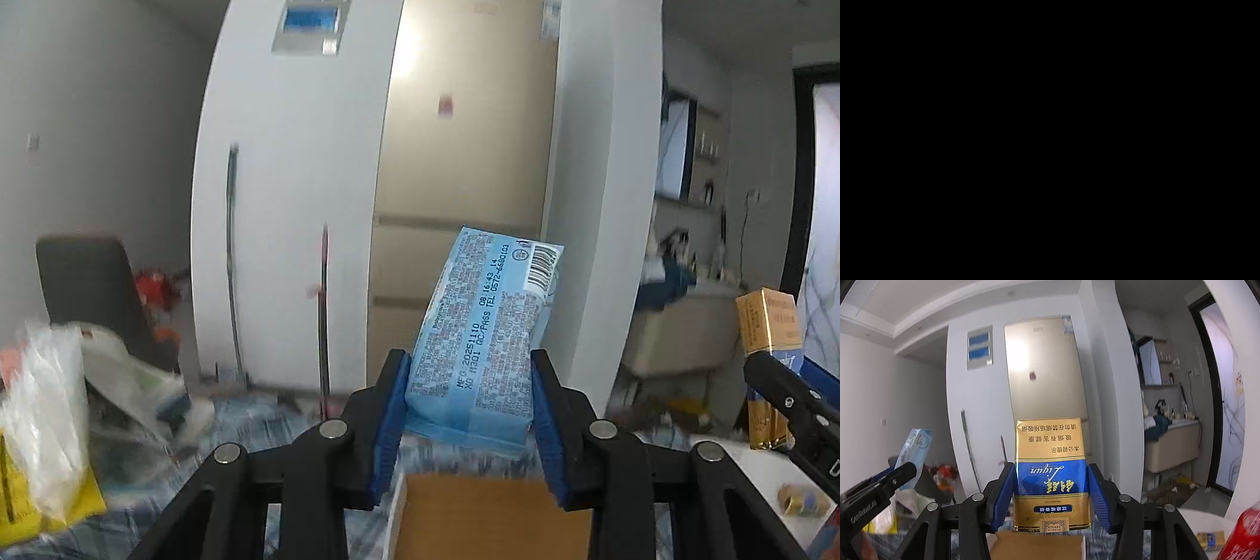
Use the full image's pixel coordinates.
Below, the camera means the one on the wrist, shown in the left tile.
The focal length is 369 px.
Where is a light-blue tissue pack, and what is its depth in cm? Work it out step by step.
Position in the image: (482, 338)
Opposite edges: (421, 328), (531, 349)
Size in pixels = sqrt((531 - 421)^2 + (349 - 328)^2) = 112 px
Physical size: about 3.5 cm
Distance from the camera = focal length * physical size / size in pixels = 369 * 3.5 / 112 = 11.5 cm
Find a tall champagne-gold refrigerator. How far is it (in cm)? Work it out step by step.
Position in the image: (461, 194)
Opposite edges: (378, 174), (545, 191)
Size in pixels = sqrt((545 - 378)^2 + (191 - 174)^2) = 168 px
Physical size: about 51.0 cm
Distance from the camera = focal length * physical size / size in pixels = 369 * 51.0 / 168 = 112.0 cm
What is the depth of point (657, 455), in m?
0.066
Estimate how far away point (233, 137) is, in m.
1.326
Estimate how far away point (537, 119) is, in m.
1.071
